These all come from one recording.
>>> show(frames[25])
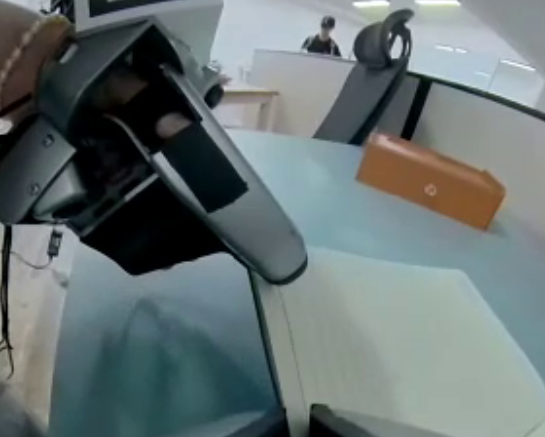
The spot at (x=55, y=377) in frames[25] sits 125 millimeters from the camera.
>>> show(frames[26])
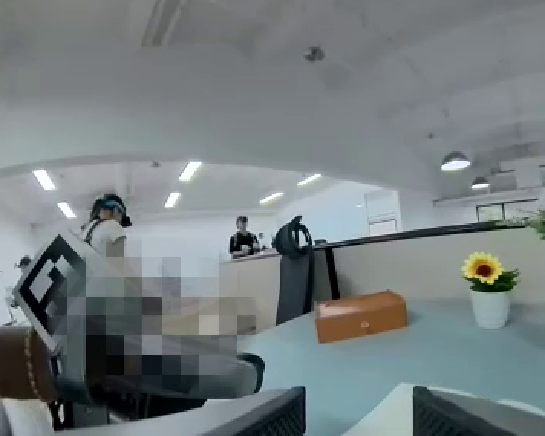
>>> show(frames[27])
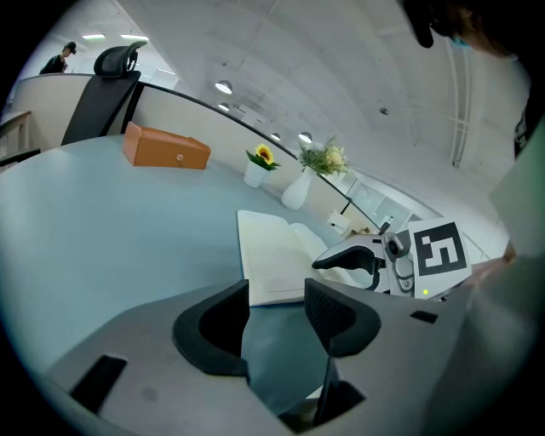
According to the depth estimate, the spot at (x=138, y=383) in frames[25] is 134 millimeters from the camera.
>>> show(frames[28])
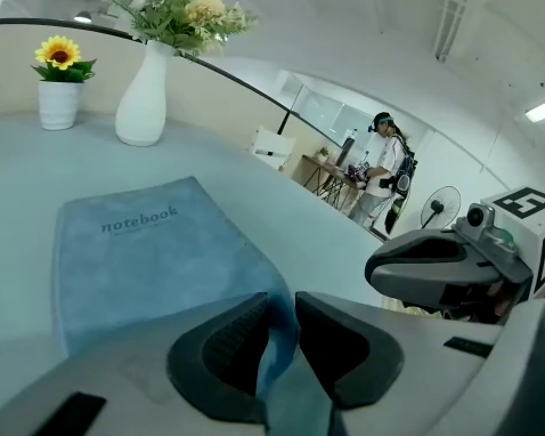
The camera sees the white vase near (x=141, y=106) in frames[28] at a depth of 241 millimeters.
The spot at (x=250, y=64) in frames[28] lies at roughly 3419 millimeters from the camera.
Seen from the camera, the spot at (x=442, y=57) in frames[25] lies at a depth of 4267 millimeters.
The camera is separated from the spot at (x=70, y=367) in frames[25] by 132 millimeters.
